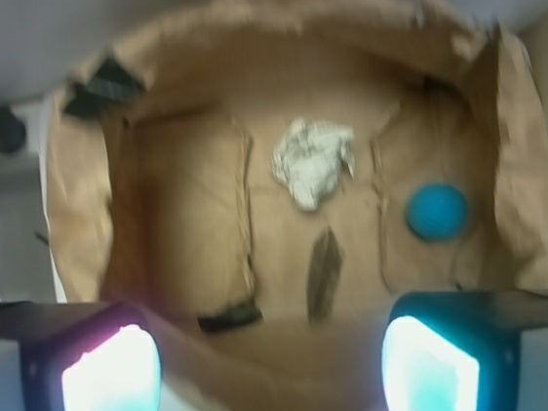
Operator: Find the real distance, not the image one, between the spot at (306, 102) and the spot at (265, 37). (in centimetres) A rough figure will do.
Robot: About 8 cm
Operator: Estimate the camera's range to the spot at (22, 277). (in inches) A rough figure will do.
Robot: About 14 in
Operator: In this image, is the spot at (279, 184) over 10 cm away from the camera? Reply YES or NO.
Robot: YES
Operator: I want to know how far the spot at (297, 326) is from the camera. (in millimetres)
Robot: About 251 mm
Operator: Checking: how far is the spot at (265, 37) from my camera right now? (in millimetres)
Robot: About 188 mm
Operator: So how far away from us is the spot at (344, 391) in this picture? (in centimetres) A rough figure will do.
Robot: About 17 cm
